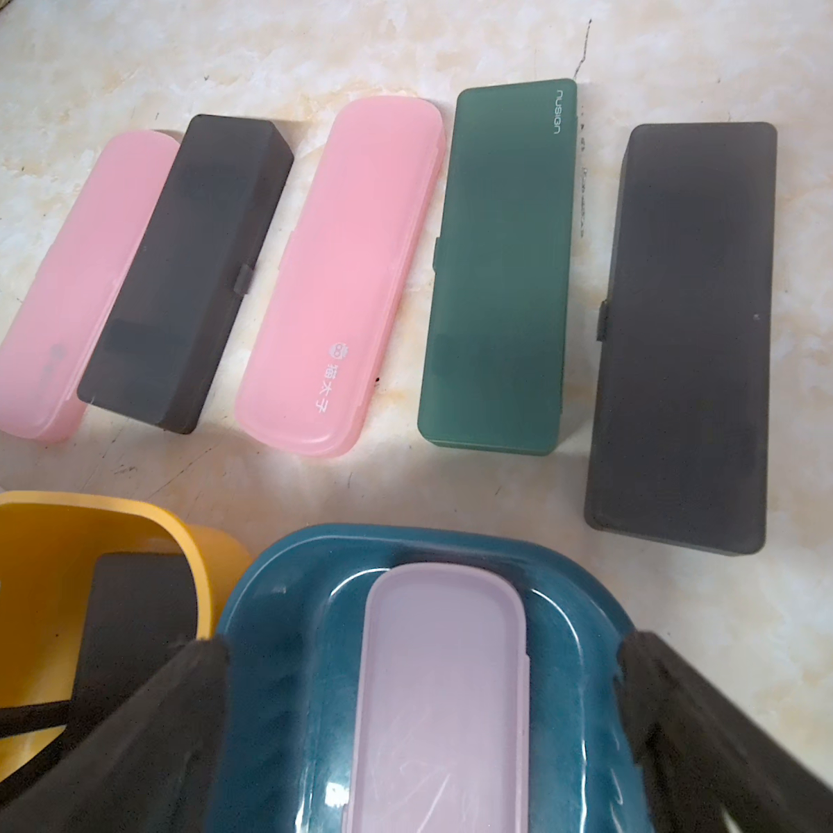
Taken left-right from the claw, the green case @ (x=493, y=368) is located 34 millimeters to the right.
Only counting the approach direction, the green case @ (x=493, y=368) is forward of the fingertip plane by 162 millimeters.
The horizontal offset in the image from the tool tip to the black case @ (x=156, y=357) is 167 millimeters to the left.
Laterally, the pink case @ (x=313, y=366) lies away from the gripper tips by 65 millimeters to the left.
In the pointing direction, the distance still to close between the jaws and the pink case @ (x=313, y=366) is 190 millimeters.
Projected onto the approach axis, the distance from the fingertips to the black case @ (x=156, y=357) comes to 211 millimeters.
